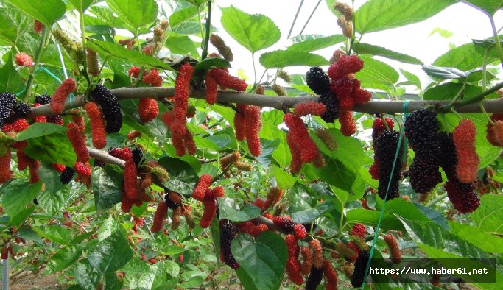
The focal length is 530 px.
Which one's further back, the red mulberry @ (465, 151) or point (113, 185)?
point (113, 185)
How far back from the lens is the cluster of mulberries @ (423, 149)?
about 27.0 centimetres
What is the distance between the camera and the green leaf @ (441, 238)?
about 33.1 centimetres
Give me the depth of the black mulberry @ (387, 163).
about 30.5 centimetres
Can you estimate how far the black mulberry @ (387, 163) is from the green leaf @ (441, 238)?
about 6.8 centimetres
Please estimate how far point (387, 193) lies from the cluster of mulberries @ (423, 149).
about 4.5 centimetres
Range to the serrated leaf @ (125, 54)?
about 29.3 centimetres
